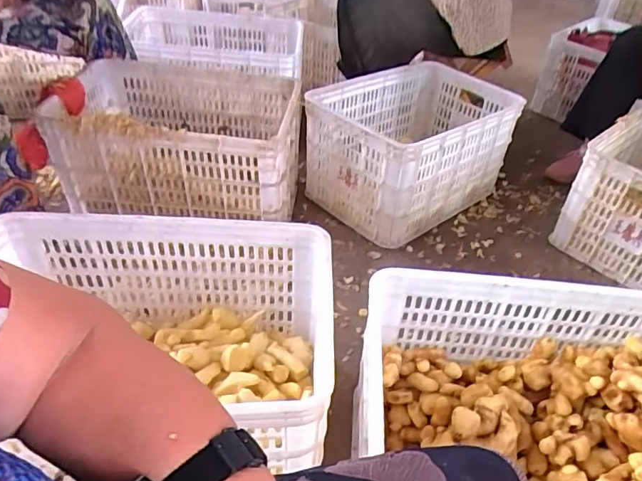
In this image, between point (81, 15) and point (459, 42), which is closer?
point (81, 15)

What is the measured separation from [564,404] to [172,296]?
2.263 ft

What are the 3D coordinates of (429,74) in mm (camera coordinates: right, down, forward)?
(335, -506, 1519)

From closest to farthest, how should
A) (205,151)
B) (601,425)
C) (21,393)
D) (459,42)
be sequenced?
(21,393), (601,425), (205,151), (459,42)

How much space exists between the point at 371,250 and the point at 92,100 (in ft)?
2.69

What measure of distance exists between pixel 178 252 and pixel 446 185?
70.7cm

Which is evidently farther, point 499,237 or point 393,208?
point 499,237

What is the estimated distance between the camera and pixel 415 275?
74.4 cm

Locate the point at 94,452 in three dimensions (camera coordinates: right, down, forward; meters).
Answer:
(-0.115, 0.109, 0.259)

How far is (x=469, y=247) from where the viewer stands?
4.005 ft

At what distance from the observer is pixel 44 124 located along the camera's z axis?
3.434ft

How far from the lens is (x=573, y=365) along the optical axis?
76.7 cm

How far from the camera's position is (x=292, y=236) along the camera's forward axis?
2.675 ft

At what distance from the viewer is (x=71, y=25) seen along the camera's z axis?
115.7 cm

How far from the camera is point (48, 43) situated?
4.050 feet

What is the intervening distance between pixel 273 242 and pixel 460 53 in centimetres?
106.8

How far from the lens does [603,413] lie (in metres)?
0.73

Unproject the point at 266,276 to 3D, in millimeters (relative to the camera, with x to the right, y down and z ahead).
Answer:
(-93, 65, 882)

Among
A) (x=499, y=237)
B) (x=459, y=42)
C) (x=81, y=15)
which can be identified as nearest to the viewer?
(x=81, y=15)

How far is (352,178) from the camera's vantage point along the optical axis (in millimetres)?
1205

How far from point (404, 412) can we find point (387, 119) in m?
0.99

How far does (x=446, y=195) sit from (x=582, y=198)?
33.5cm
